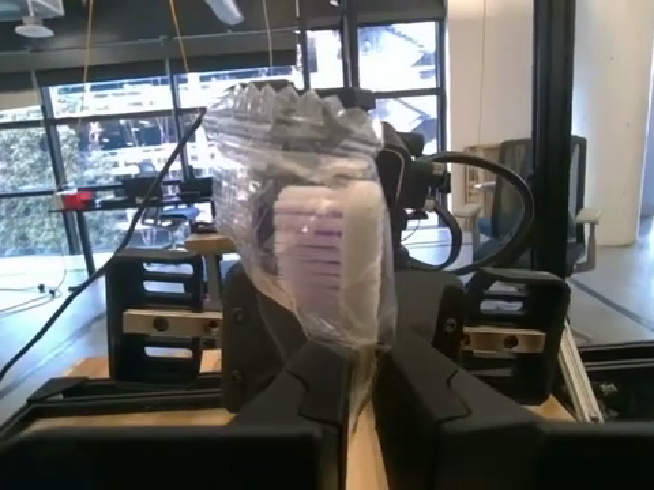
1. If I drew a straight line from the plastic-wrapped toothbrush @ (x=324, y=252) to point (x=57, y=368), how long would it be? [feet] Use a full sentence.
The distance of the plastic-wrapped toothbrush @ (x=324, y=252) from point (x=57, y=368) is about 10.3 ft.
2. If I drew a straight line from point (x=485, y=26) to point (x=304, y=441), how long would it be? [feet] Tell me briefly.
The distance of point (x=485, y=26) from point (x=304, y=441) is about 14.9 ft.
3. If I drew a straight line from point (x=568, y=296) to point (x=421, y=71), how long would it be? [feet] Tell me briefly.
The distance of point (x=568, y=296) from point (x=421, y=71) is about 14.9 ft.
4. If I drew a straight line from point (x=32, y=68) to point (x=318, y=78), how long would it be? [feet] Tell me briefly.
The distance of point (x=32, y=68) from point (x=318, y=78) is about 9.1 ft.
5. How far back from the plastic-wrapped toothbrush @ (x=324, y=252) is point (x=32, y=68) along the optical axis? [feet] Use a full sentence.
The range offset of point (x=32, y=68) beyond the plastic-wrapped toothbrush @ (x=324, y=252) is 13.6 ft.
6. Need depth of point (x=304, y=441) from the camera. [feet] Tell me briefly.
The camera's distance to point (x=304, y=441) comes out to 0.1 ft.
